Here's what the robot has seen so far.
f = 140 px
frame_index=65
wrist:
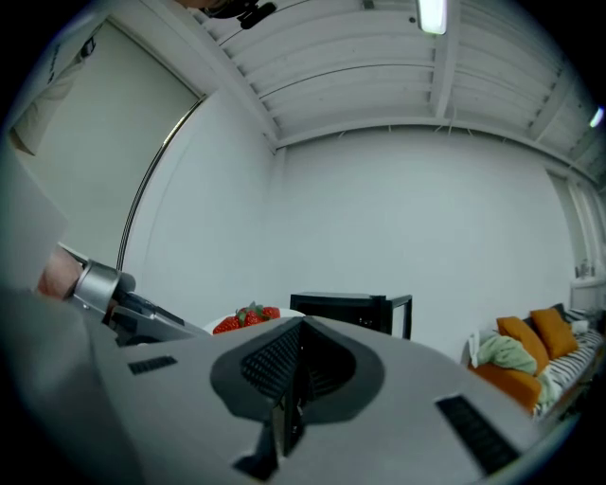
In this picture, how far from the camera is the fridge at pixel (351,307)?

0.532 metres.

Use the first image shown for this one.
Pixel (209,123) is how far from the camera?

0.771 metres.

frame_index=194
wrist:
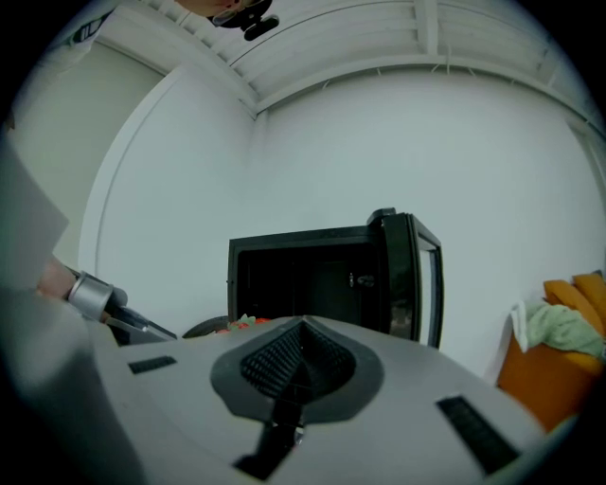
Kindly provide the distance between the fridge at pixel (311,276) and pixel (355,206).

0.498 metres.

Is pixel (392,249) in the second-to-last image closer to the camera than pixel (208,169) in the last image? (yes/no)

No.

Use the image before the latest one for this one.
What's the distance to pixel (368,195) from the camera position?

1.185 metres.

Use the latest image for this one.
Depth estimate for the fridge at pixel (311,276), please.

0.569 metres.

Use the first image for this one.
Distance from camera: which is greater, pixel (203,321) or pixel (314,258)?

Pixel (314,258).

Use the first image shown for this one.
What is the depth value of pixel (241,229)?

1.133 metres.

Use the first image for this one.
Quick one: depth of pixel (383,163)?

1.206 metres.

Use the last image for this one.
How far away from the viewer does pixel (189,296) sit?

0.693 metres.

